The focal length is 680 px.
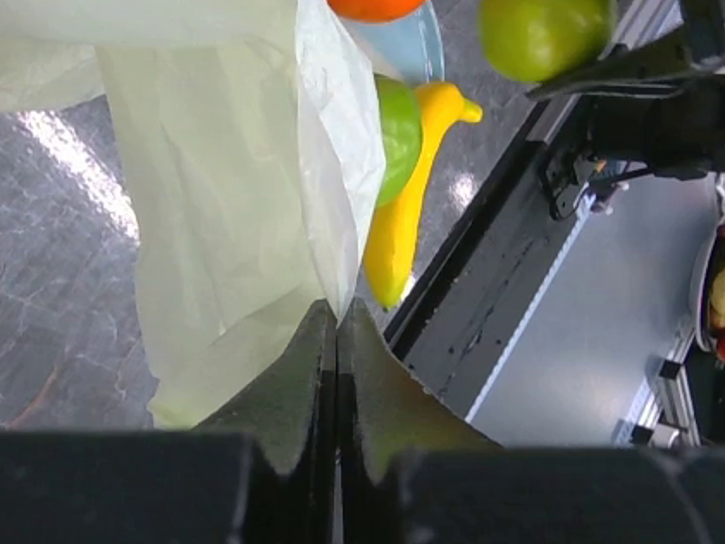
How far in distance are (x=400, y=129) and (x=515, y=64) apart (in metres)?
0.078

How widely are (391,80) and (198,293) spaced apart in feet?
0.687

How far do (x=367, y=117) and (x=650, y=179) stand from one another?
2.539ft

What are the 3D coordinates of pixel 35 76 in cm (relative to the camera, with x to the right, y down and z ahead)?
(-13.6, -8.1, 27.1)

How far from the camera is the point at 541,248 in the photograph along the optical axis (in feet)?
2.131

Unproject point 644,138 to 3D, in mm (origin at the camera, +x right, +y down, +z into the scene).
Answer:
(258, -122, 614)

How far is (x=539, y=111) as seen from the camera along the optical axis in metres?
0.609

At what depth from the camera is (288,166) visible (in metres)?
0.144

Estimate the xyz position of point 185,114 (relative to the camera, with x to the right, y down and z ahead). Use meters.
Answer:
(-0.042, -0.037, 0.157)

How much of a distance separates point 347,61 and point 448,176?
1.280 ft

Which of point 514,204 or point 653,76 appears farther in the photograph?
point 514,204

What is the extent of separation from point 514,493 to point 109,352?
33.4 cm

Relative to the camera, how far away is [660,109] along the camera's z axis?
0.600 meters

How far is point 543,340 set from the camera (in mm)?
690

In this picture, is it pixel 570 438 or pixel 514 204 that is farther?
pixel 570 438

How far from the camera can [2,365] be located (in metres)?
0.300

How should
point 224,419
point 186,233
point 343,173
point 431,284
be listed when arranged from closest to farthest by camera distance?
point 224,419 → point 343,173 → point 186,233 → point 431,284

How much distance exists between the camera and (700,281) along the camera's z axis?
38.25 inches

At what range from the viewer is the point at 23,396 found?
310mm

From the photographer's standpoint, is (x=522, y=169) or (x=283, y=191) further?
(x=522, y=169)

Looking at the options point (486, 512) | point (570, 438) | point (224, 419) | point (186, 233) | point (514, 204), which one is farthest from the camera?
point (570, 438)

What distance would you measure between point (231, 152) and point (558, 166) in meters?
0.534

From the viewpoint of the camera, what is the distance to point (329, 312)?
0.451ft
